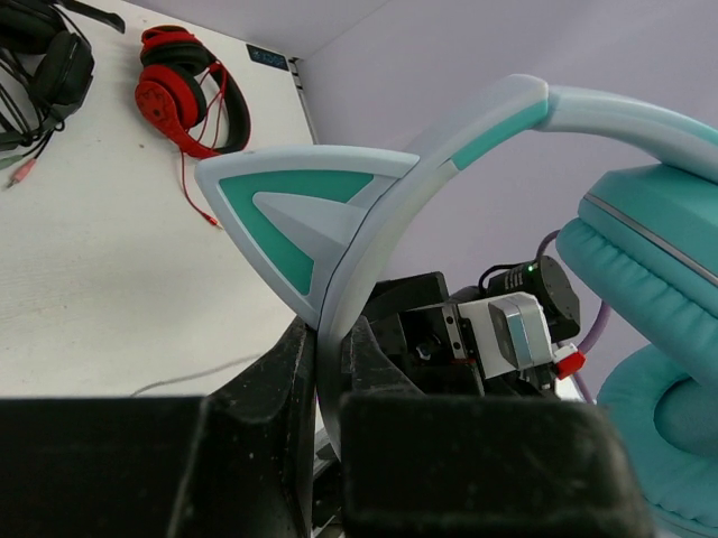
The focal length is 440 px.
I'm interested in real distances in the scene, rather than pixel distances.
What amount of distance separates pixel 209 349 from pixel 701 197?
58.0 cm

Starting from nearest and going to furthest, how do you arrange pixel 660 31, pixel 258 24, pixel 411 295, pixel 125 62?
pixel 411 295, pixel 125 62, pixel 660 31, pixel 258 24

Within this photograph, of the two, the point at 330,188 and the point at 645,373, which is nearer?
the point at 330,188

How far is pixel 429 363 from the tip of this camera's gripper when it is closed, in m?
0.21

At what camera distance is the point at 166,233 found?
588mm

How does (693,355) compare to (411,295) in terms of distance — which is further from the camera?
(411,295)

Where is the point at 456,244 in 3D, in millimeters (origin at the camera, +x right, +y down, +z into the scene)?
(207, -56, 866)

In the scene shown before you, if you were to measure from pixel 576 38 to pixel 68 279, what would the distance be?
79.8 cm

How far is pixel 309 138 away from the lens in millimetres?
898

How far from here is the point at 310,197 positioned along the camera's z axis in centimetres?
10.9

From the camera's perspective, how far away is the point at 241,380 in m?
0.09

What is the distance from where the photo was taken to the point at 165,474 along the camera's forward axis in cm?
3.3

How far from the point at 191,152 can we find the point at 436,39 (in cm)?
50.0

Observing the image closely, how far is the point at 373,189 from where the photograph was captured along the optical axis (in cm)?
10.6

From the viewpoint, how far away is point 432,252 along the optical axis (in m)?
0.90

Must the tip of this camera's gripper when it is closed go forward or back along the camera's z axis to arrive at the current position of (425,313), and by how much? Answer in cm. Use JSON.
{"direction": "forward", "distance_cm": 19.8}

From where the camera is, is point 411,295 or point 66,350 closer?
point 411,295

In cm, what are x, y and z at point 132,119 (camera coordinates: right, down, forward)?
(-29.3, -20.7, 58.7)

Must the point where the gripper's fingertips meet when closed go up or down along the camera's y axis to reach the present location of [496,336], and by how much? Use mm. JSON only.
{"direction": "down", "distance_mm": 28}

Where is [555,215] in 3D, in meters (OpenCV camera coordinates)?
(0.357, -0.100, 0.762)

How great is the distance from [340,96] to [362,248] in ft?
2.96

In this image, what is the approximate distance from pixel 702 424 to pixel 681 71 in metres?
0.70

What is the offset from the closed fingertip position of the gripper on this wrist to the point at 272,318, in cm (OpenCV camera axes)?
(-11.9, 5.6, 55.2)

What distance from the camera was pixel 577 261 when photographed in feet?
0.41

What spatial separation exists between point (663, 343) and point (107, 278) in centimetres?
54.4

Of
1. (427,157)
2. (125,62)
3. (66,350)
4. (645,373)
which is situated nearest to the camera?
(427,157)

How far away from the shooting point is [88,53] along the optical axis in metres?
0.48
